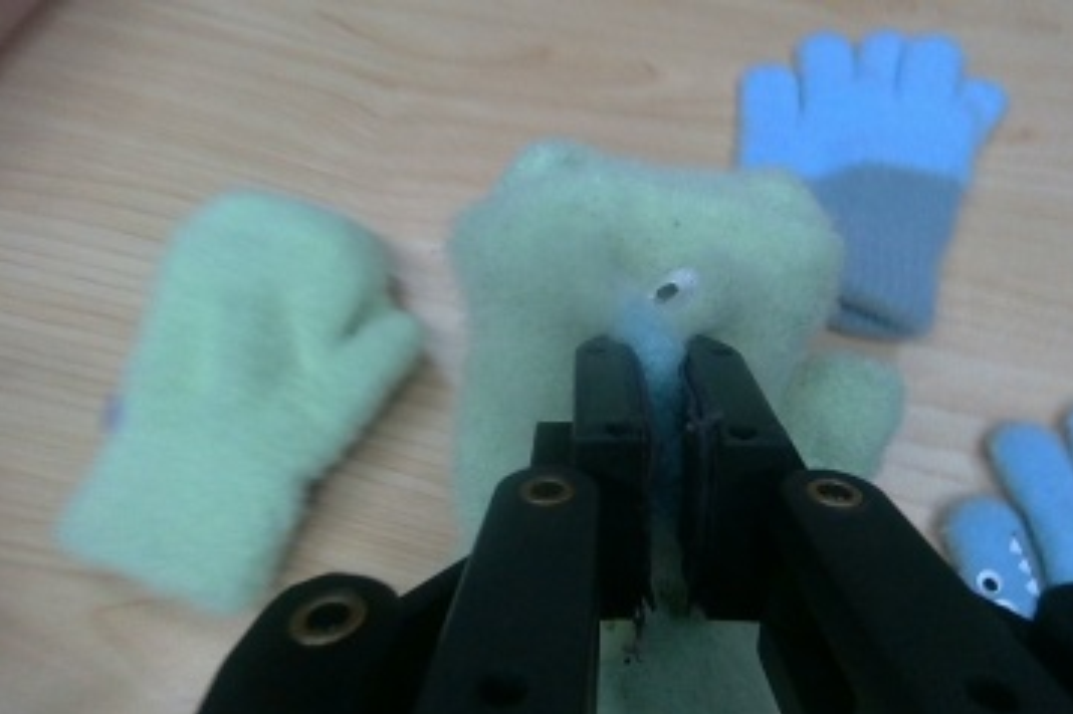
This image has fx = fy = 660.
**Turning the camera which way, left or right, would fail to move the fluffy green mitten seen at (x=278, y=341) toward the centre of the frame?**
Right

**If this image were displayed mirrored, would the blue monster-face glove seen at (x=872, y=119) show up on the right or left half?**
Left

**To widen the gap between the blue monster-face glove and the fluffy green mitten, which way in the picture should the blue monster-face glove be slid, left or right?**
Right

